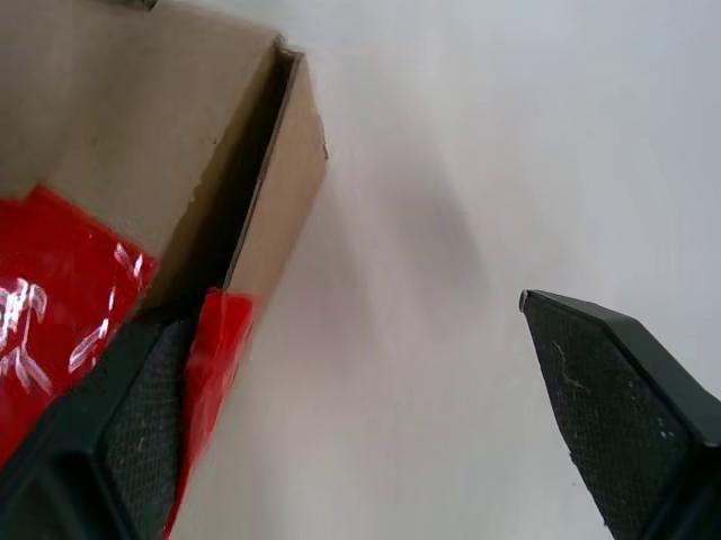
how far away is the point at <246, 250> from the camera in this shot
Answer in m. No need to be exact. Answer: 0.10 m.
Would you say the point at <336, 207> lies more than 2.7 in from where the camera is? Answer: yep
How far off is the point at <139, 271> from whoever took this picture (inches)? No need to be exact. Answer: It's 3 in away.
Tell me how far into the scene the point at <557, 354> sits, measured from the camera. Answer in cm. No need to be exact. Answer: Looks like 9 cm.
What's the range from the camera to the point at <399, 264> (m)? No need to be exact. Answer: 0.15 m from the camera.
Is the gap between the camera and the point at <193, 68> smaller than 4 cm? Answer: nope
